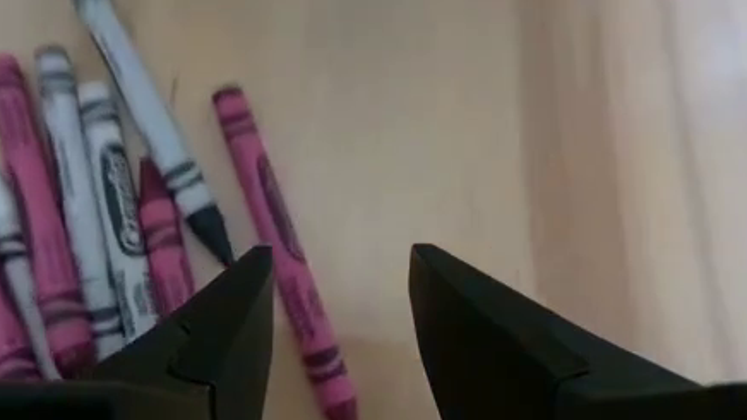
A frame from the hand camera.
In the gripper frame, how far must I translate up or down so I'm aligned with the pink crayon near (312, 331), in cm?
down by 2.2 centimetres
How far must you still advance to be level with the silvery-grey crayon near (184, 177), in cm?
2.8 centimetres
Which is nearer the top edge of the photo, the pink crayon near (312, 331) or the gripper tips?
the gripper tips
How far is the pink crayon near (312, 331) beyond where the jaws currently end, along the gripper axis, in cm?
0.8 centimetres
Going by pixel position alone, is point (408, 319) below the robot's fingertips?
yep
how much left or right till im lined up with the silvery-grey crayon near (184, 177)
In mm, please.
left by 38 millimetres
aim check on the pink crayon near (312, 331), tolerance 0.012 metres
nope
